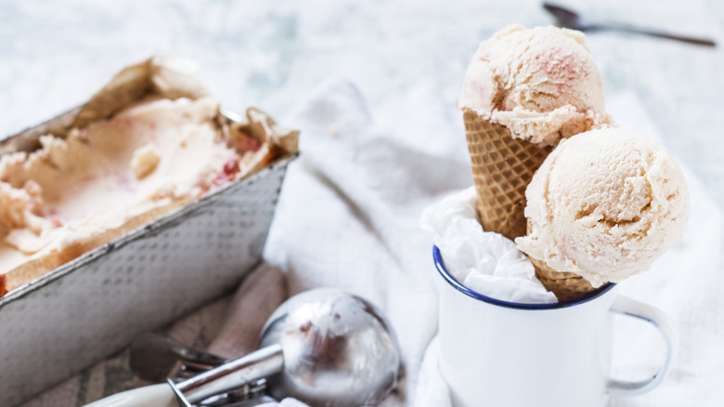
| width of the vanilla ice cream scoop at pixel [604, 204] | 75 mm |
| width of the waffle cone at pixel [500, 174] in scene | 55 mm |
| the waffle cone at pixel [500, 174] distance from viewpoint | 494 mm |
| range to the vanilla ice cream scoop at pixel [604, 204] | 444 mm |
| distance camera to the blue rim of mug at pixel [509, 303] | 479 mm |
